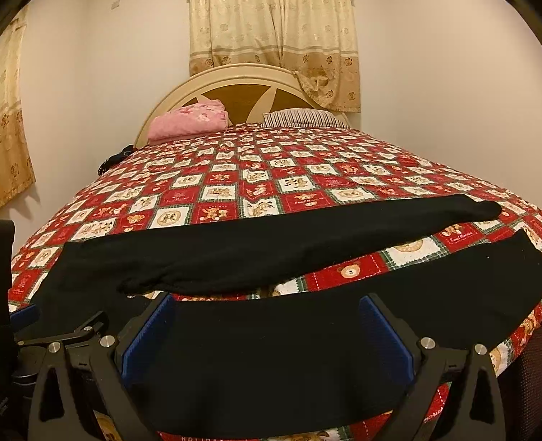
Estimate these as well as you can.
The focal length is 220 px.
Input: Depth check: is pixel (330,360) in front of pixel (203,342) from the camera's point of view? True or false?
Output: True
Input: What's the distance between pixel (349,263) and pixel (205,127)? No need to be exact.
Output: 1384 mm
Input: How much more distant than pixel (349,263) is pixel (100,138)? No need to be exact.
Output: 1323 mm
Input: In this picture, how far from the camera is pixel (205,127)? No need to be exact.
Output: 1330 mm
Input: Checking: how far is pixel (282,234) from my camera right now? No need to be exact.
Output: 309 mm
